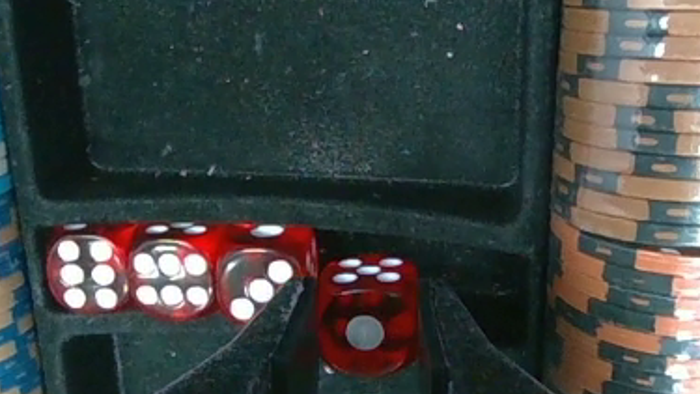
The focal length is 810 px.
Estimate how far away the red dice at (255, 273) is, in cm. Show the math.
Actual span ≈ 1.8 cm
Edge pixels: (219, 273), (314, 273)
Span in the image = 314 - 219 = 95 px
Depth = focal length × actual span / span in the image = 810 × 1.8 / 95 = 15.3 cm
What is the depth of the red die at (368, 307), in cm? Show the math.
Actual span ≈ 2.2 cm
Edge pixels: (368, 256), (368, 376)
Span in the image = 376 - 256 = 120 px
Depth = focal length × actual span / span in the image = 810 × 2.2 / 120 = 14.9 cm
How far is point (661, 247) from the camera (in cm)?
11.9
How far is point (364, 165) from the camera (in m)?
0.16
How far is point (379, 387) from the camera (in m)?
0.18
